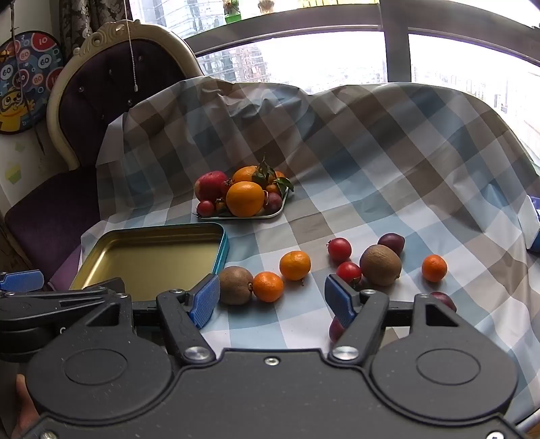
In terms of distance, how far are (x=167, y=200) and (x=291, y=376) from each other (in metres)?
0.610

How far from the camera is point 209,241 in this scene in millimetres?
421

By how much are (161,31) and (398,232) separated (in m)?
0.718

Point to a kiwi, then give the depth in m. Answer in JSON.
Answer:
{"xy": [235, 284], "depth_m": 0.294}

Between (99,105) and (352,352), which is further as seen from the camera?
(99,105)

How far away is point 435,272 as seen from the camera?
10.29 inches

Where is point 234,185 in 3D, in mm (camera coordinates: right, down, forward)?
(-66, -61, 431)

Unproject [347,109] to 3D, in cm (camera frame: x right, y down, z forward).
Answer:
(15.0, -22.2, 45.5)

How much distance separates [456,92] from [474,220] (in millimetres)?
272

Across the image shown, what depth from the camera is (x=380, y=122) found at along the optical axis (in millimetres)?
441

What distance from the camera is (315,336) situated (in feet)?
0.841

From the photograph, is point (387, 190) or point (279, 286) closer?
point (279, 286)

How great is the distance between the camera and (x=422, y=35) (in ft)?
1.538

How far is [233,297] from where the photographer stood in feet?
0.959

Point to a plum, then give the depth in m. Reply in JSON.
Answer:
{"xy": [392, 243], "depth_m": 0.316}

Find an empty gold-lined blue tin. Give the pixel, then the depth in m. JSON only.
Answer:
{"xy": [223, 236], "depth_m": 0.378}

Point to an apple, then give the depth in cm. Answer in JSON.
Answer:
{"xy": [211, 185], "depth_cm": 46.5}

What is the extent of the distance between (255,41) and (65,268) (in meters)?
0.848

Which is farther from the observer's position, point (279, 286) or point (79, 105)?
point (79, 105)

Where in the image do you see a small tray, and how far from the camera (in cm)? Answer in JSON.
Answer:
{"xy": [270, 216], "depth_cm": 44.0}

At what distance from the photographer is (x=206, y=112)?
1.842 feet

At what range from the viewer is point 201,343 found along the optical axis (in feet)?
0.200
